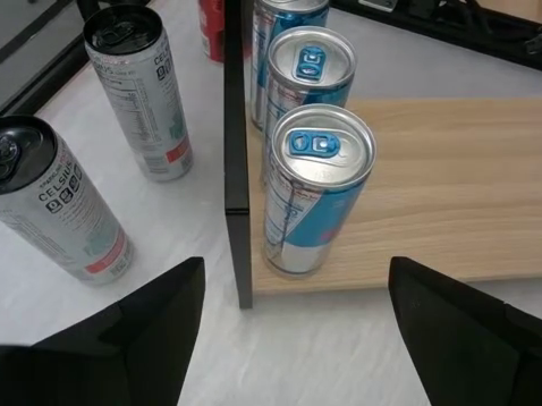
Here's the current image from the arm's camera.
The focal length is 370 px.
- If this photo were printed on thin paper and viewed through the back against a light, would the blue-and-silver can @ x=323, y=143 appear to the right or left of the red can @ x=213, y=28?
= left
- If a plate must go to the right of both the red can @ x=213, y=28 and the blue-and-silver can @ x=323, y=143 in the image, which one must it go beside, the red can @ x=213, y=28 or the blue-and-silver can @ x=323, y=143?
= the blue-and-silver can
